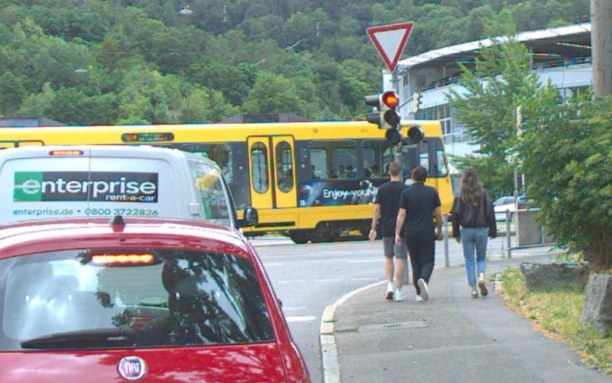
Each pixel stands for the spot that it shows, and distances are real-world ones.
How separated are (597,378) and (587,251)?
986cm

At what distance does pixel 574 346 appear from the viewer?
436 inches

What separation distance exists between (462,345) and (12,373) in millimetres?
8023

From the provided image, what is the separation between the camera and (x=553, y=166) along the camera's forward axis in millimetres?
18525

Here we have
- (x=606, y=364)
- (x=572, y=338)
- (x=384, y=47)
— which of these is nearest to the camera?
(x=606, y=364)

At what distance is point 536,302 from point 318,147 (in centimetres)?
2462

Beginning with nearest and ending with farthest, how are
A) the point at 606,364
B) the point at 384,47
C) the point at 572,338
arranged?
the point at 606,364 → the point at 572,338 → the point at 384,47

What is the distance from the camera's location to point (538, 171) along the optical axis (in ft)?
61.3

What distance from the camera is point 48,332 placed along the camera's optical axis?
400 cm

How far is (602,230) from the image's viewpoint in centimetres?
1912

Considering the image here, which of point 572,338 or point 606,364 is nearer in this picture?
point 606,364

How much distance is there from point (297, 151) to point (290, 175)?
2.45 ft

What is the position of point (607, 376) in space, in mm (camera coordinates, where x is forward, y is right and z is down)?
(9548, 2357, 1382)

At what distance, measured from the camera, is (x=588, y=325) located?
11514 millimetres

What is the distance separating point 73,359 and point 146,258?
52cm

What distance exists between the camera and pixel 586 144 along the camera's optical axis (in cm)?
1802

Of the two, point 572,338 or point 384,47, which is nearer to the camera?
point 572,338

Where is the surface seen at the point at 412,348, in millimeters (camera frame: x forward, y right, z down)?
(11738, 1022, 1437)

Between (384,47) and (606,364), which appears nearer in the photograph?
(606,364)

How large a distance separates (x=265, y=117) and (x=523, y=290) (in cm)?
2081

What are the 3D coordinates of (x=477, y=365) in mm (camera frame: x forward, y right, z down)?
(10294, 1453, 1398)

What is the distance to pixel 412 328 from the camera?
13.1 metres

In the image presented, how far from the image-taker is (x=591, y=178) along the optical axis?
17.8 metres
